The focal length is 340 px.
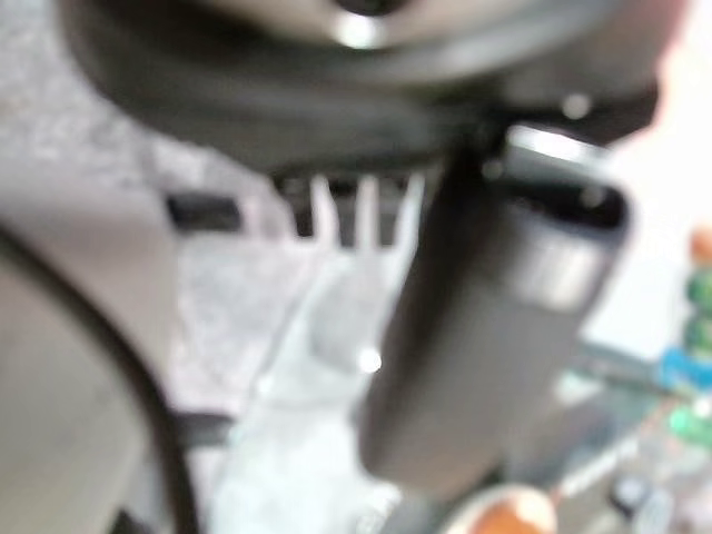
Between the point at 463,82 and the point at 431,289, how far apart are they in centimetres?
3.3

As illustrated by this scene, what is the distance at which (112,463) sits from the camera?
0.108 metres

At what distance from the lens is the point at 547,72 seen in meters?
0.043

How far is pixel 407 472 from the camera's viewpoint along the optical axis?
0.278ft

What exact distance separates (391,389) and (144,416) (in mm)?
68

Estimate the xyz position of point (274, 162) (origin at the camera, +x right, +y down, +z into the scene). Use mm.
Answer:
(-20, -24, 68)

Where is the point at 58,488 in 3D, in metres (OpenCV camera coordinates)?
(-0.082, 0.055, 0.087)

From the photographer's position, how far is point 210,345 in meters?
0.569

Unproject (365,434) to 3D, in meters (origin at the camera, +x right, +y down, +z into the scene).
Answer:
(-0.002, 0.042, 0.092)

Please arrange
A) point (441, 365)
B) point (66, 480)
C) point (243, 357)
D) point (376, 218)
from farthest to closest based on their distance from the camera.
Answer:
point (243, 357) > point (376, 218) > point (66, 480) > point (441, 365)

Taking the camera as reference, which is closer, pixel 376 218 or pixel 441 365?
pixel 441 365

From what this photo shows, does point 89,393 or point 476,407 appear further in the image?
point 89,393

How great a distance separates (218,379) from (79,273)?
1.838 ft

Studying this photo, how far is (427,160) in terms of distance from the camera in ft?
0.211

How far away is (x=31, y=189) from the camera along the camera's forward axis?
0.367 ft

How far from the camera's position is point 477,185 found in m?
0.054

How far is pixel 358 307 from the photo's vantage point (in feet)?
1.913

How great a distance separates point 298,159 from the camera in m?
0.065

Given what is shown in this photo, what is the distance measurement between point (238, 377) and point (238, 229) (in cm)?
26.7

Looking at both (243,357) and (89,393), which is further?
(243,357)

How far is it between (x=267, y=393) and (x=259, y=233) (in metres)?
0.266

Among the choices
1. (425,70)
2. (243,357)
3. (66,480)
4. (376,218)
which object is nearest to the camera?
(425,70)

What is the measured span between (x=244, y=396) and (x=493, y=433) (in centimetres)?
63.9
